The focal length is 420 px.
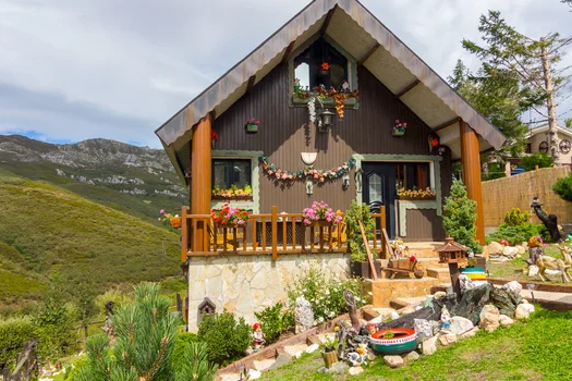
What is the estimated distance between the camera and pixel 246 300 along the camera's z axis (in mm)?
9006

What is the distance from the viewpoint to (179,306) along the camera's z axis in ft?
42.4

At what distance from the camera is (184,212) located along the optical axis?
880cm

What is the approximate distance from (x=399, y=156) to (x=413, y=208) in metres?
1.62

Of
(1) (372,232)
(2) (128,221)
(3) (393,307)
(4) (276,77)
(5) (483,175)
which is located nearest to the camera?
(3) (393,307)

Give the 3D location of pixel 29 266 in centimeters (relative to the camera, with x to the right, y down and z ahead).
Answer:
(-2185, 645, 3603)

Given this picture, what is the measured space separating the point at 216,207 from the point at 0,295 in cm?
2369

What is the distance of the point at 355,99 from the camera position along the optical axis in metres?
12.3

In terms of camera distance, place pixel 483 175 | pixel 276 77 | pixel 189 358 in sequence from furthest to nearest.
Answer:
1. pixel 483 175
2. pixel 276 77
3. pixel 189 358

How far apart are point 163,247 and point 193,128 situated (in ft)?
125

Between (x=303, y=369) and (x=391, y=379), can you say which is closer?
(x=391, y=379)

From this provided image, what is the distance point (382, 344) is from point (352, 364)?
0.55m

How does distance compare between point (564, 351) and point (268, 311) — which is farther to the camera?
point (268, 311)

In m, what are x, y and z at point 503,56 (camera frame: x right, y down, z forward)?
(12.36, -7.63, 23.19)

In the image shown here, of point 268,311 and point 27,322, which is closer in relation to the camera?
point 268,311

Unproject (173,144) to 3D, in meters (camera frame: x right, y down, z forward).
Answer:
(-2.81, -1.17, 10.44)

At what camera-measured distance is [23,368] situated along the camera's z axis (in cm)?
818

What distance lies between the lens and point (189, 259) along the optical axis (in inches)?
350

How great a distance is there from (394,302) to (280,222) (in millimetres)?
4171

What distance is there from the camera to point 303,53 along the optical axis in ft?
40.0

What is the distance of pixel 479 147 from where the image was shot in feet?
40.0

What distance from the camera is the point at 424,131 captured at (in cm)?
1265

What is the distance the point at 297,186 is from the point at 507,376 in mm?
8016
